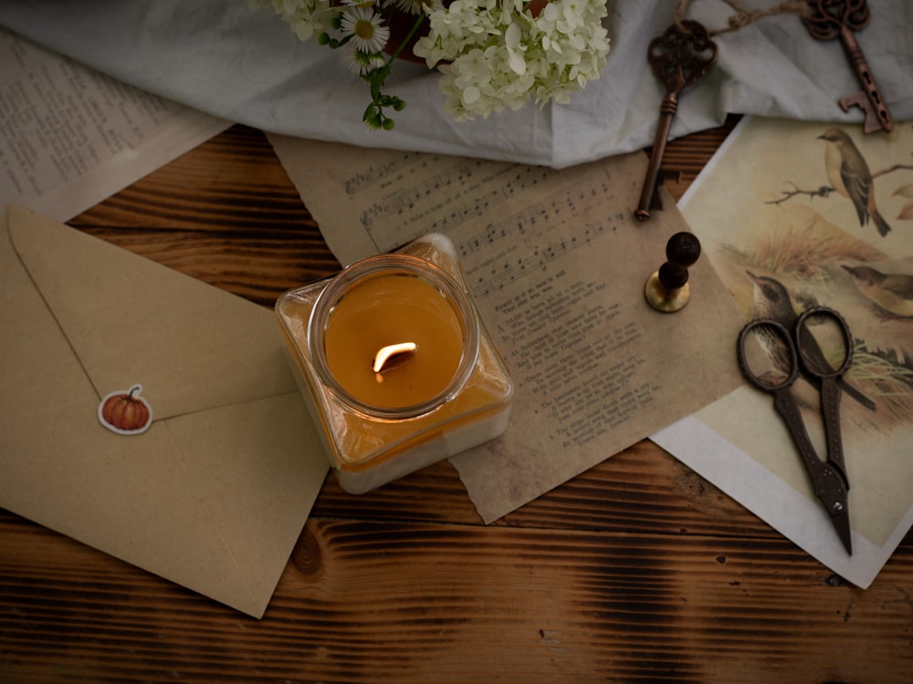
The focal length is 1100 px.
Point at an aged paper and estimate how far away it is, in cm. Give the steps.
Position in the image: (540, 297)
Opposite edges: (274, 137), (687, 414)
Size in the image = √((687 − 274)² + (414 − 137)²) = 497 px
Actual size ≈ 22.7 cm
Depth = focal length × actual size ÷ size in the image = 1100 × 22.7 ÷ 497 = 50.2 cm
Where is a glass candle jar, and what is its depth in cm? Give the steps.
Position in the image: (394, 363)
Opposite edges: (369, 257), (422, 467)
Size in the image = √((422 − 369)² + (467 − 257)²) = 217 px
Actual size ≈ 8.7 cm
Depth = focal length × actual size ÷ size in the image = 1100 × 8.7 ÷ 217 = 44.1 cm
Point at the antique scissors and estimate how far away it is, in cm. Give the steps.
Position in the image: (781, 381)
Opposite edges: (781, 323), (852, 553)
Size in the image = √((852 − 781)² + (553 − 323)²) = 241 px
Actual size ≈ 10.8 cm
Depth = focal length × actual size ÷ size in the image = 1100 × 10.8 ÷ 241 = 49.3 cm
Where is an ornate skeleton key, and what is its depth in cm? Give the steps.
Position in the image: (676, 75)
Opposite edges: (641, 219), (690, 22)
Size in the image = √((690 − 641)² + (219 − 22)²) = 203 px
Actual size ≈ 9.4 cm
Depth = focal length × actual size ÷ size in the image = 1100 × 9.4 ÷ 203 = 50.9 cm
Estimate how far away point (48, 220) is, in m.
0.498
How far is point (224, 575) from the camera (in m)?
0.477
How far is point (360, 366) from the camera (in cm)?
43.7
